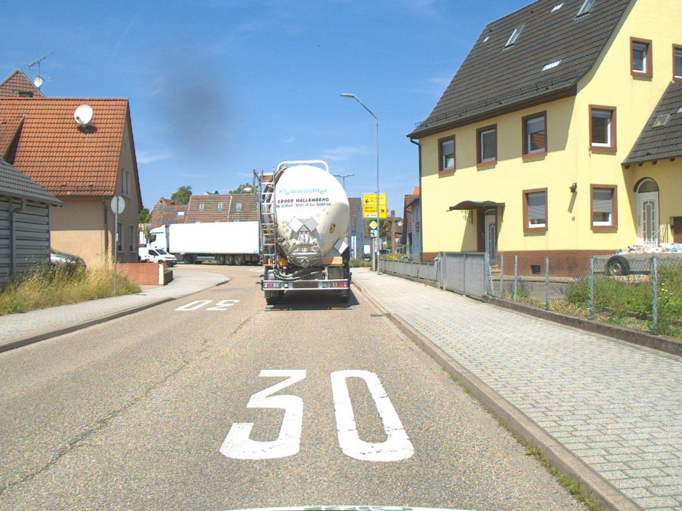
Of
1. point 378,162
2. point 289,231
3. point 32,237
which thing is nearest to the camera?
point 289,231

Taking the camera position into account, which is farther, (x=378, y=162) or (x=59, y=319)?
(x=378, y=162)

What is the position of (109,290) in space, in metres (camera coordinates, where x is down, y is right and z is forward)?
(1.12, -7.71, 22.75)

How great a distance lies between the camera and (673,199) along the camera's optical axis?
25151mm

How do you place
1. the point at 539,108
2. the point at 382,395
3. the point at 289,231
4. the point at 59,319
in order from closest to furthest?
the point at 382,395, the point at 59,319, the point at 289,231, the point at 539,108

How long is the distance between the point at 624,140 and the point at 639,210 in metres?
2.60

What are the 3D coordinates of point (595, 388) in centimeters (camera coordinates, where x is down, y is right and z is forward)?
(125, 252, 689)

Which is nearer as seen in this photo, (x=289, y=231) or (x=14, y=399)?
(x=14, y=399)

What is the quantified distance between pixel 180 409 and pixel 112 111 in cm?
3118

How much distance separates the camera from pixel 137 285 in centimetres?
2680

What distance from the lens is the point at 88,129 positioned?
111 feet

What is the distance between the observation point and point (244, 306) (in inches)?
783

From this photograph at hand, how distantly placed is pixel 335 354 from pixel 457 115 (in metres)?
23.2

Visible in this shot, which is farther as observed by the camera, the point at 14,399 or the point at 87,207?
the point at 87,207

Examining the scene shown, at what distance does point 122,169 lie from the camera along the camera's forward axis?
35.1 m

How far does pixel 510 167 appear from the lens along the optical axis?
28.7 metres

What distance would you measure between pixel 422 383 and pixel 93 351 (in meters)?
5.50

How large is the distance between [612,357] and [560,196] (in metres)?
18.2

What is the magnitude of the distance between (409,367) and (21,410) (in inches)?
188

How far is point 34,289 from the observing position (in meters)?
18.0

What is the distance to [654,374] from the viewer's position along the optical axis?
293 inches

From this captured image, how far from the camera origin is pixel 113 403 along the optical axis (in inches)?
274

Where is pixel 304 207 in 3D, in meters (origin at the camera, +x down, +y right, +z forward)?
(-1.20, -0.96, 17.81)
